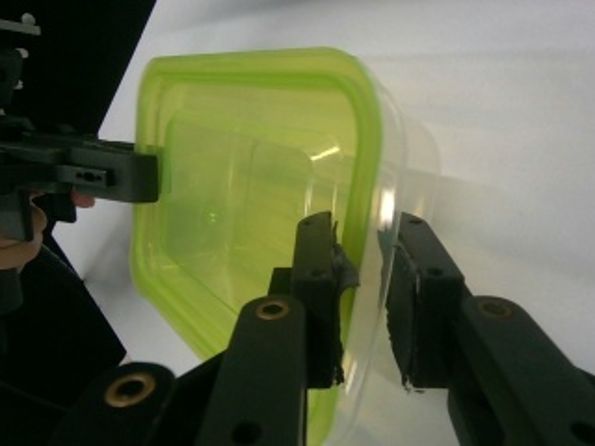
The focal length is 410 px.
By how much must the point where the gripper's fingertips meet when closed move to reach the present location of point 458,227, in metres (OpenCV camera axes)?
(0.042, -0.005, 0.031)

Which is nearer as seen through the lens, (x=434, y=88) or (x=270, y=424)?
(x=270, y=424)

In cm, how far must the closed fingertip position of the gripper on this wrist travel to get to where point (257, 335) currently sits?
5.5

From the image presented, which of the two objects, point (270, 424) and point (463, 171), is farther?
point (463, 171)

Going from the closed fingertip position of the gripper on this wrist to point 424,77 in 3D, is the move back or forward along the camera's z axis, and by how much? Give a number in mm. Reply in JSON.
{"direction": "forward", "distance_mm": 61}

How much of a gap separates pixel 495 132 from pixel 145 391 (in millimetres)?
138

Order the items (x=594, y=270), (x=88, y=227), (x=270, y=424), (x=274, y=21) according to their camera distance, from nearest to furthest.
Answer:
(x=270, y=424)
(x=594, y=270)
(x=274, y=21)
(x=88, y=227)

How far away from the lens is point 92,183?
0.192m

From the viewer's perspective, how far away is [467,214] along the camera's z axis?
14.1cm

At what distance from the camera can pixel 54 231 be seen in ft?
1.529

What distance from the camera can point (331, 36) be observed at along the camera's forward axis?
22.7 centimetres

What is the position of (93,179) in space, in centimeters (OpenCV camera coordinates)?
(-9.3, -2.0, 19.2)

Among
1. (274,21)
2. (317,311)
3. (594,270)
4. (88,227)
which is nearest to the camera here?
(317,311)

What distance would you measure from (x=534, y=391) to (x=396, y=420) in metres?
0.104

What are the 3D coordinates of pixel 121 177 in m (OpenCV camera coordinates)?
(-0.080, -0.021, 0.190)

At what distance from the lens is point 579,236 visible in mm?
115

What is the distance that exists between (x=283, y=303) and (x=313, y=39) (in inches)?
8.23

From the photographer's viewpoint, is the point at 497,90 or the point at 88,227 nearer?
the point at 497,90

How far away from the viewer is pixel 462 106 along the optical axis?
0.155m

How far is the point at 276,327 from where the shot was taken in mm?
64

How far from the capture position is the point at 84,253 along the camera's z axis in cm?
39.0

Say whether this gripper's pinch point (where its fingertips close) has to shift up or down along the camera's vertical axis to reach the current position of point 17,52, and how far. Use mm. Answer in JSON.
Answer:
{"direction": "up", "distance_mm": 100}

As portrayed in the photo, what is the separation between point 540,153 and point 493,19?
0.209 feet

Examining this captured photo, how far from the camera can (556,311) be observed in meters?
0.114

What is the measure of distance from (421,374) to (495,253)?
7.3cm

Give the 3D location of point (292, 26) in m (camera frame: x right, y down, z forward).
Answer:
(-0.003, -0.125, 0.258)
